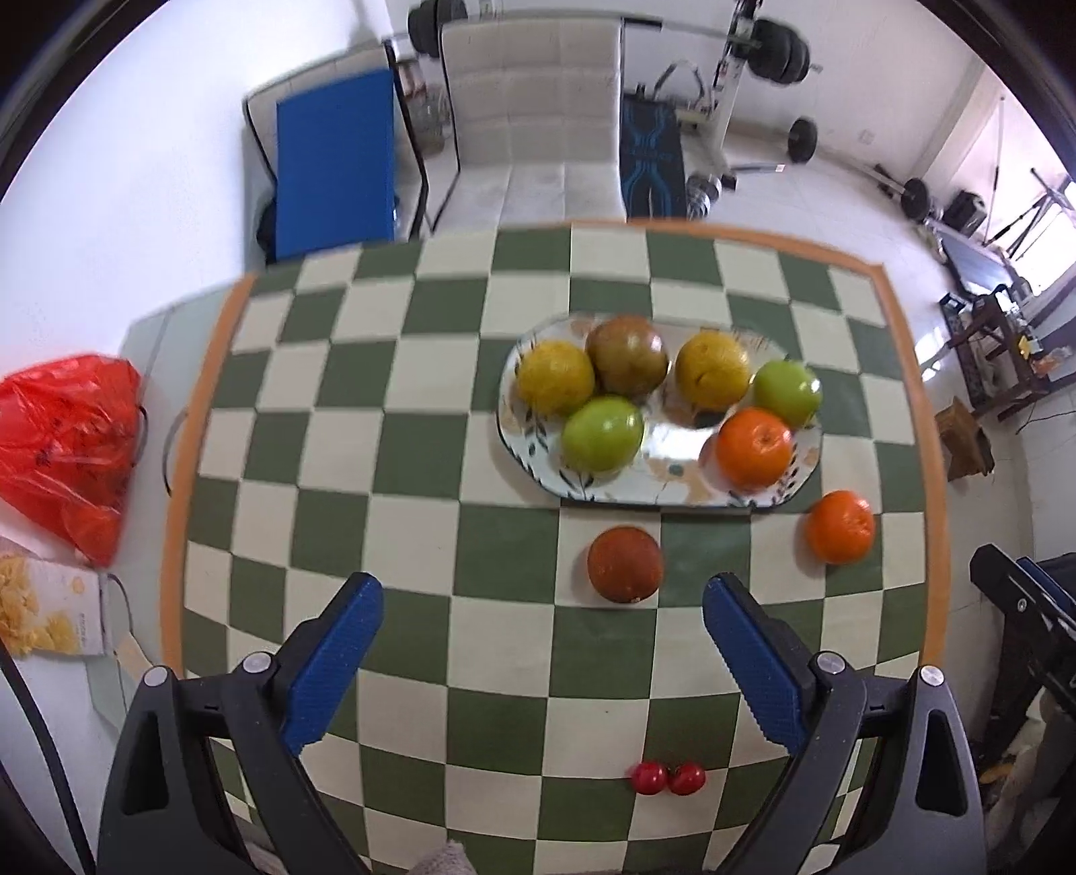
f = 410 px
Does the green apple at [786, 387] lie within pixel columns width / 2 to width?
yes

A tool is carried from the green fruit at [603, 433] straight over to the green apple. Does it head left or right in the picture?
right

